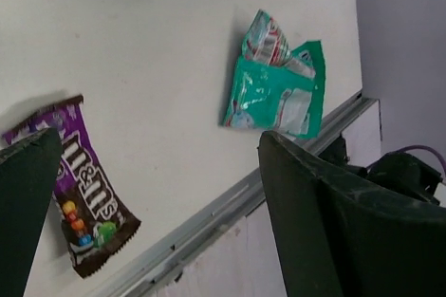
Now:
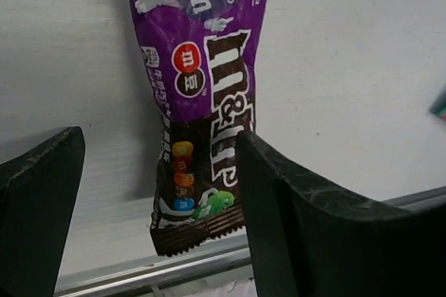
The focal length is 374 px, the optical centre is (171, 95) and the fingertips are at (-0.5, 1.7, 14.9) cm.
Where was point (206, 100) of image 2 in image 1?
[70, 176]
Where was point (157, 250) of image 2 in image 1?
[82, 277]
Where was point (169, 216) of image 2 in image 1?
[80, 252]
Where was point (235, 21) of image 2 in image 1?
[67, 130]
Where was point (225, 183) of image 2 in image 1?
[104, 218]
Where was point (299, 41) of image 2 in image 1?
[113, 122]
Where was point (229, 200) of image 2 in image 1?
[112, 227]
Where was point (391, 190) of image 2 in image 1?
[226, 183]
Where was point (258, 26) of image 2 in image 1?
[82, 126]
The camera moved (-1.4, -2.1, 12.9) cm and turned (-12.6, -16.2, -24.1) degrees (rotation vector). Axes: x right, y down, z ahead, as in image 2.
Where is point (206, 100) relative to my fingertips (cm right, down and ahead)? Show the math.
Same point in image 1: (70, 176)
Lens distortion: small
Corrected for the turn = (70, 176) rotated by (12.6, 16.2, 24.1) degrees = (170, 69)
Disparity in x = 170 - 206 = -36 px
Pixels from centre = 170 - 171 = -1 px
Depth = (focal length * move right - pixels from centre * move ahead) / disparity = (374 * (-1.4) - (-1) * 12.9) / (-36) = (-523.6 - (-12.9)) / (-36) = -510.7 / (-36) = 14.2 cm
Right of the camera = (x - centre x) * depth / focal length = (206 - 171) * 14.2 / 374 = 1.3 cm
Down from the camera = (y - centre y) * depth / focal length = (100 - 95) * 14.2 / 374 = 0.2 cm
From the fingertips = (right, down, depth) - fingertips = (1.3, 0.2, 14.2) - (-0.5, 1.7, 14.9) = (1.8, -1.5, -0.7) cm
Between the fingers? maybe
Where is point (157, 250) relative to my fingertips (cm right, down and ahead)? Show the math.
Same point in image 1: (82, 277)
Lens distortion: small
Corrected for the turn = (82, 277) rotated by (12.6, 16.2, 24.1) degrees = (146, 155)
Disparity in y = 155 - 250 = -95 px
Pixels from centre = 155 - 95 = 60 px
Depth = (focal length * move down - pixels from centre * move ahead) / disparity = (374 * (-2.1) - 60 * 12.9) / (-95) = (-785.4 - 774) / (-95) = -1559.4 / (-95) = 16.4 cm
Right of the camera = (x - centre x) * depth / focal length = (157 - 171) * 16.4 / 374 = -0.6 cm
Down from the camera = (y - centre y) * depth / focal length = (250 - 95) * 16.4 / 374 = 6.8 cm
From the fingertips = (right, down, depth) - fingertips = (-0.6, 6.8, 16.4) - (-0.5, 1.7, 14.9) = (-0.1, 5.1, 1.5) cm
Between the fingers? no
